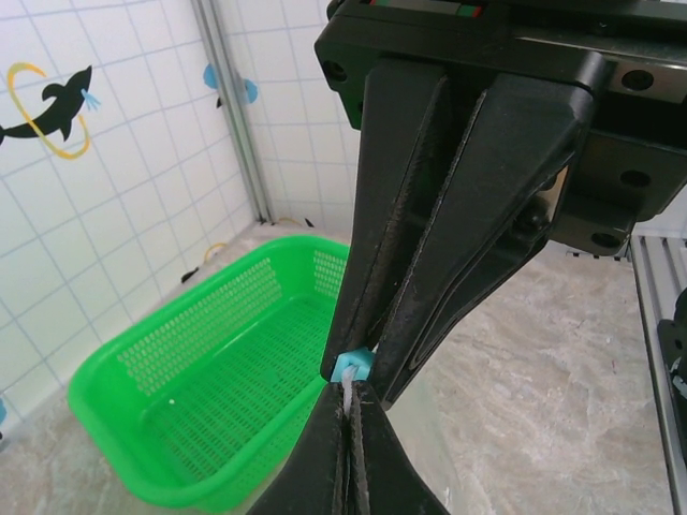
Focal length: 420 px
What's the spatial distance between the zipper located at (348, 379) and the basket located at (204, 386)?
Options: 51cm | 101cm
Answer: 51cm
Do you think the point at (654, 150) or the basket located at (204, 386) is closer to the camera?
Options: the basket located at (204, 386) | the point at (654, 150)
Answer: the point at (654, 150)
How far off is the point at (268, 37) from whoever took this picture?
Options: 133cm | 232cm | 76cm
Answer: 76cm
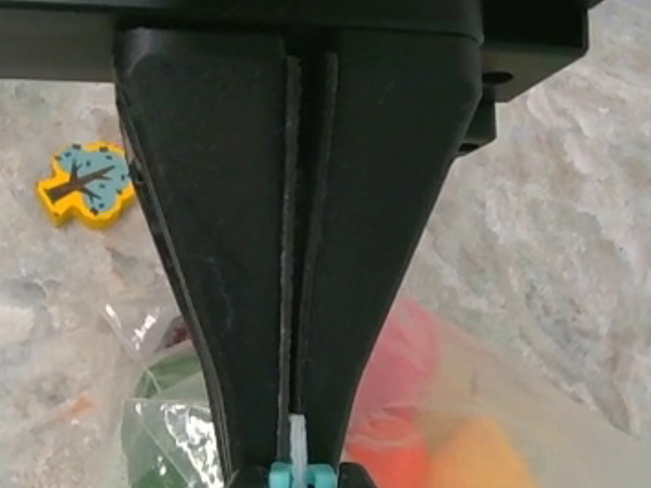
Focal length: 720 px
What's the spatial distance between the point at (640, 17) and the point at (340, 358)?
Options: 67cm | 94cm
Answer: 67cm
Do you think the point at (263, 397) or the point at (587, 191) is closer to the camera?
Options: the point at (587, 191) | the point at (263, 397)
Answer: the point at (263, 397)
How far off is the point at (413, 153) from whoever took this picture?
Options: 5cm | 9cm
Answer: 9cm
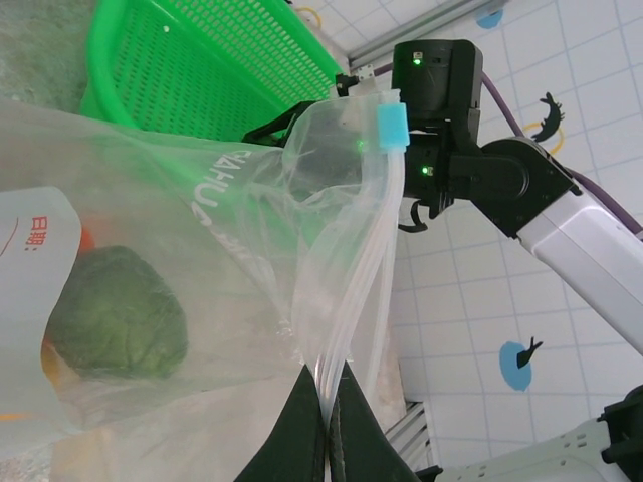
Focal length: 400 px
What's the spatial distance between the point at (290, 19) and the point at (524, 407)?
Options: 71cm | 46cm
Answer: 71cm
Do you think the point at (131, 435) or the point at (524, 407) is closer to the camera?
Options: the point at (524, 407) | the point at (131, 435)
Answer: the point at (131, 435)
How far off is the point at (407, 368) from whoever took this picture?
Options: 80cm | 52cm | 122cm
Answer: 80cm
